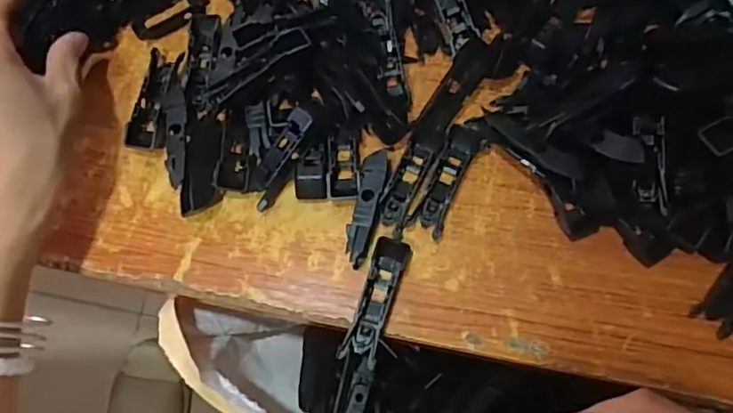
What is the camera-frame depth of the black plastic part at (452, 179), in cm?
32.7
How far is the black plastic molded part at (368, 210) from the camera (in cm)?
32.0
